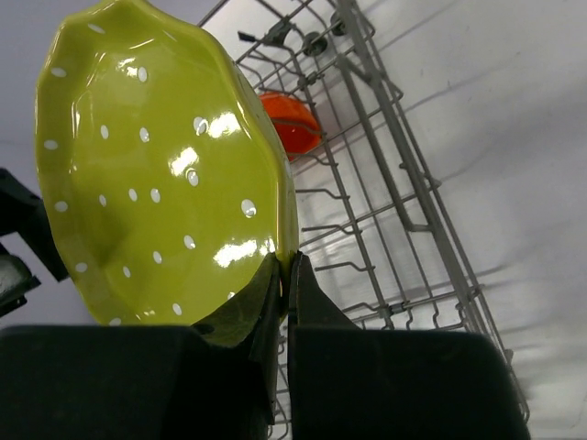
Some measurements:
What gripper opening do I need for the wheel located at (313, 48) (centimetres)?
3.0 centimeters.
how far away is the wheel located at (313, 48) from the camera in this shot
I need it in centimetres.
47.3 centimeters.
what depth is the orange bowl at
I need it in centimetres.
43.8 centimeters.
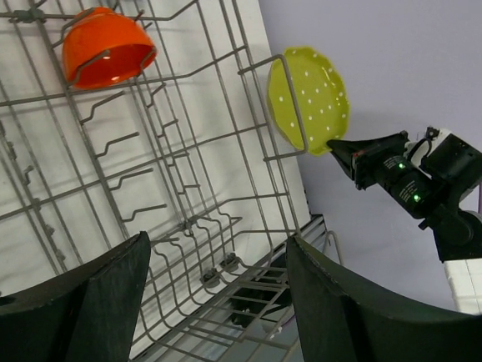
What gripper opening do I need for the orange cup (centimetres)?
10.1 centimeters.
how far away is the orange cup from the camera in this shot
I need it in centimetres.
34.5 centimeters.
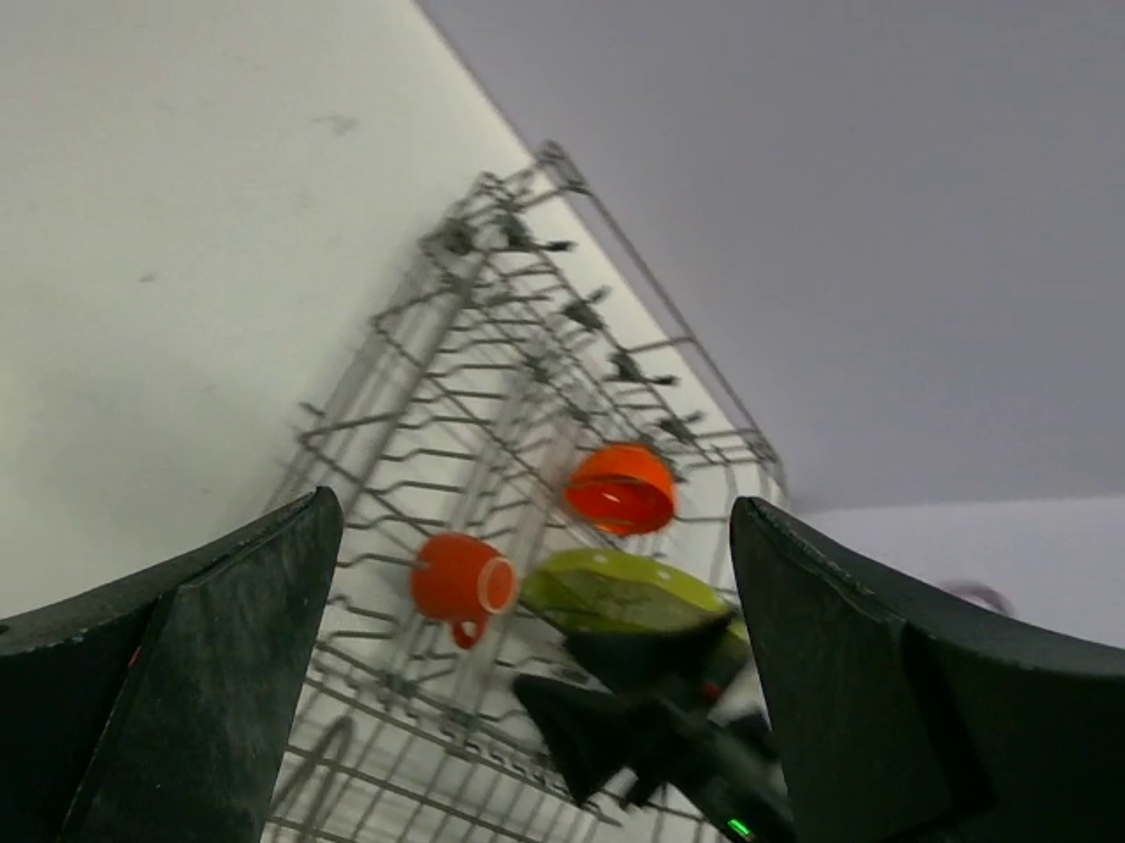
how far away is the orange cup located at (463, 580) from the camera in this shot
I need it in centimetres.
46.2 centimeters.
